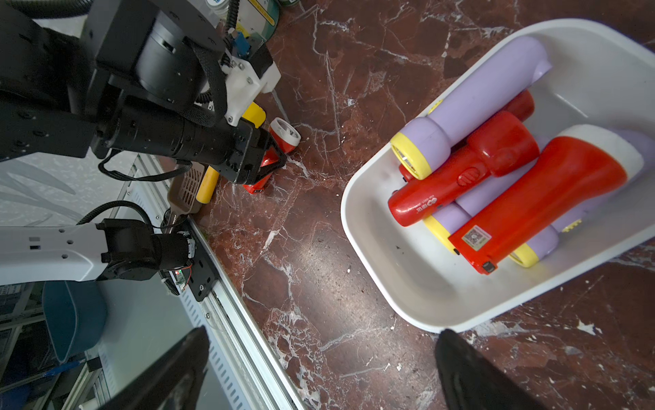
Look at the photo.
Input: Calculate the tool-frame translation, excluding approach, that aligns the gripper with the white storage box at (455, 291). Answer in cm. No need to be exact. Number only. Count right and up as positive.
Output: 15, -10
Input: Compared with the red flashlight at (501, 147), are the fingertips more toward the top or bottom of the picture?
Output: Bottom.
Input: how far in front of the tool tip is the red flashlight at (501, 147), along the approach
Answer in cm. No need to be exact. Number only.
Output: 12
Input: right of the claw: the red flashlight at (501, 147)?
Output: Yes.
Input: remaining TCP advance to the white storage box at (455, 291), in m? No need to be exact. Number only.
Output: 0.12
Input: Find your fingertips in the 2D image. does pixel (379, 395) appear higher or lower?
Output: Lower.
